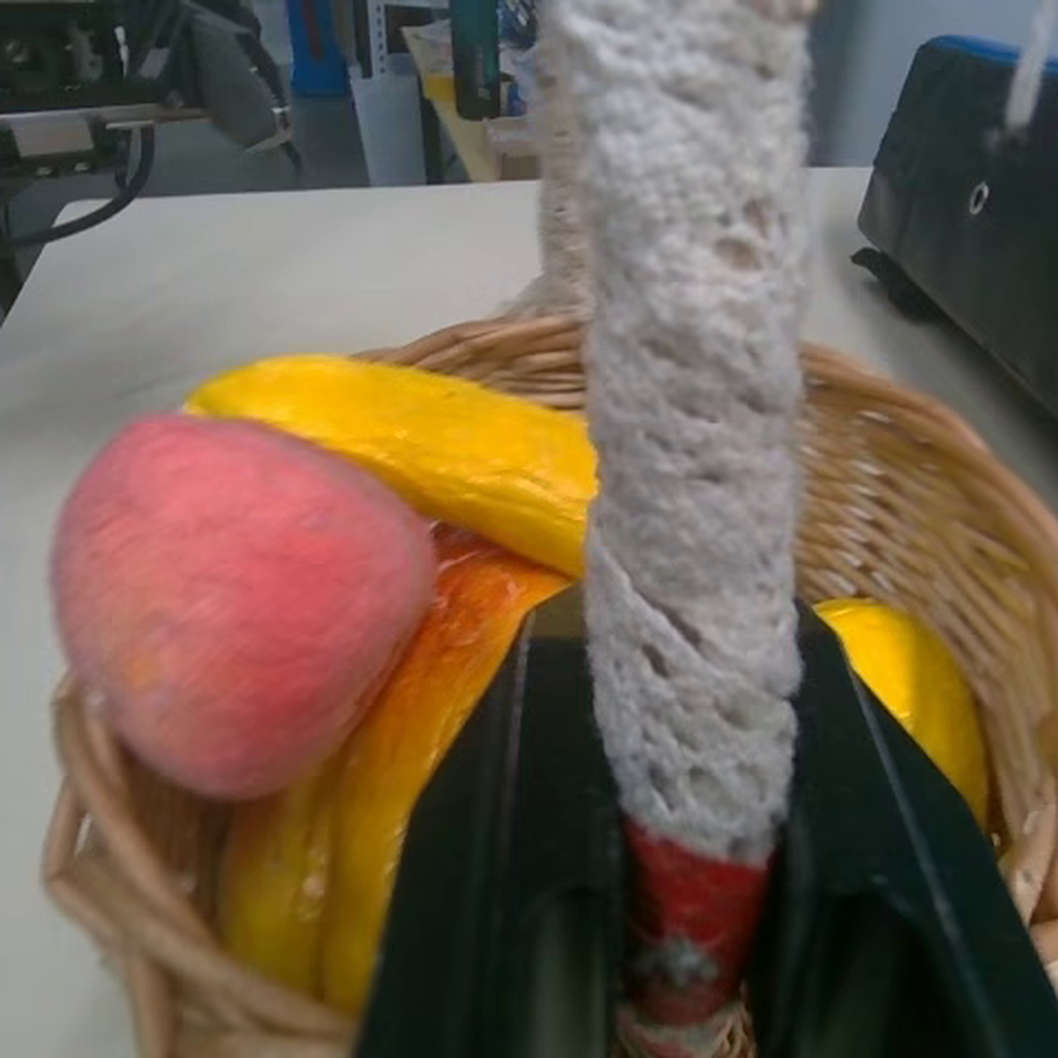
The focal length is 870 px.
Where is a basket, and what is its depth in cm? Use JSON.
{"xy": [918, 523], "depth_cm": 22.1}
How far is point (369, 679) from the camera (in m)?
0.14
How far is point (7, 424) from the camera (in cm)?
36.5
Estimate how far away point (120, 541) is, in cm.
12.1
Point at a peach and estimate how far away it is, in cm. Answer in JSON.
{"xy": [241, 578], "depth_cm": 12.0}
